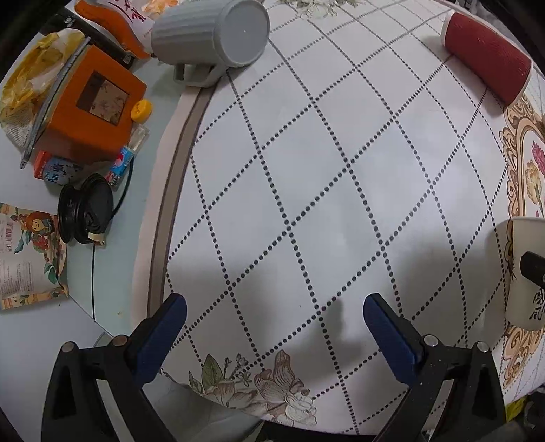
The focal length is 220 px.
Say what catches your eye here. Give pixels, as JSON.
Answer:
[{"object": "grey ridged mug", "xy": [209, 32]}]

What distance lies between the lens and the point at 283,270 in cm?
15.2

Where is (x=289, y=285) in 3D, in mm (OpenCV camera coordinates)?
(12, 46, 149)

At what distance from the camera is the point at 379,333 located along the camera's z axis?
8.7 cm

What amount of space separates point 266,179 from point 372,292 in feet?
0.37

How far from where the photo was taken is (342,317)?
137 millimetres

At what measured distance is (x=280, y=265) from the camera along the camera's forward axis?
0.501 ft

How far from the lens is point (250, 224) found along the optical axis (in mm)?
162

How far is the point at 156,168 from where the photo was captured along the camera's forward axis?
192 millimetres

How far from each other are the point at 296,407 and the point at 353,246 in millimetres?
148

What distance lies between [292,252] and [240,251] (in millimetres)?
40

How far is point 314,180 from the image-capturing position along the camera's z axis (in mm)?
154

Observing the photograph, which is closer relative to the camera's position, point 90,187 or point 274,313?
point 274,313

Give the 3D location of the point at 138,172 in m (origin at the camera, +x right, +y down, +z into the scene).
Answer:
(-0.149, -0.056, 0.204)

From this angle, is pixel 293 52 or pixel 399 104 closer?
pixel 399 104

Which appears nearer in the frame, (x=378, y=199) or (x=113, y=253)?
(x=378, y=199)

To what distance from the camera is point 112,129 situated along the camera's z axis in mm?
187

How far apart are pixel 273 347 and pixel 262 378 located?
0.113 ft
